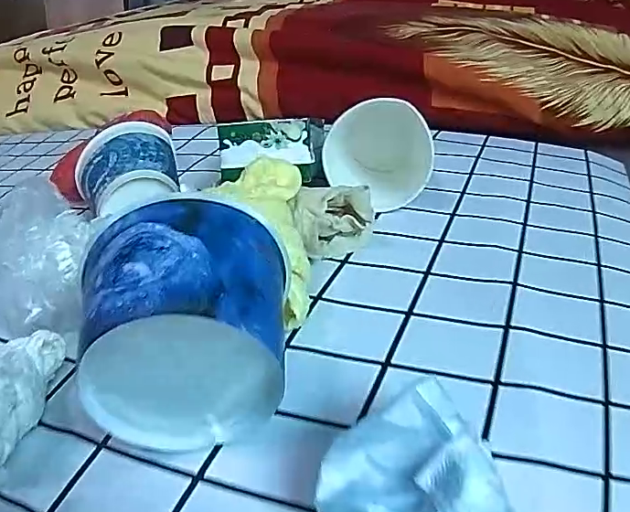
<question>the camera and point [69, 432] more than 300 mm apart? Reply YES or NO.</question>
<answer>NO</answer>
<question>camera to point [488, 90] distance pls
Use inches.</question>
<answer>In this image, the depth of point [488, 90] is roughly 19.8 in.</answer>
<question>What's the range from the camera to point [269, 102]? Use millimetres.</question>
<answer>The distance from the camera to point [269, 102] is 584 mm.</answer>
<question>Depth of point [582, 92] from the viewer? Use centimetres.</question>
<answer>Seen from the camera, point [582, 92] lies at a depth of 47.8 cm.</answer>
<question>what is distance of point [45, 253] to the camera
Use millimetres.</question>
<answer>Seen from the camera, point [45, 253] lies at a depth of 258 mm.</answer>
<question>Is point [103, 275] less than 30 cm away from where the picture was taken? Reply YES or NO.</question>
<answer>YES</answer>
